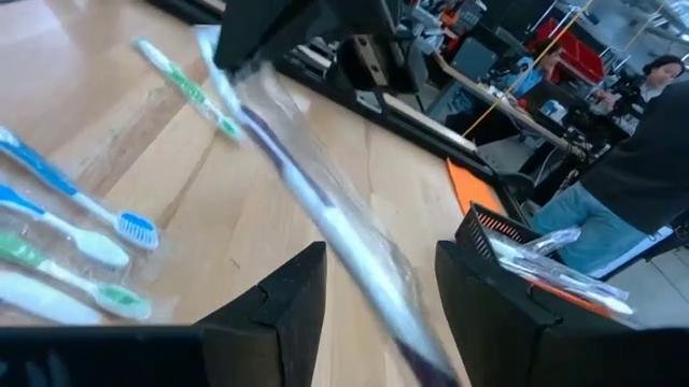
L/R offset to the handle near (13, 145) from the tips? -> left 23cm
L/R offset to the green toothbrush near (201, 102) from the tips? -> left 17cm
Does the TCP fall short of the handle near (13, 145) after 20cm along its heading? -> no
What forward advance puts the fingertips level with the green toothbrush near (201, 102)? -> 30cm
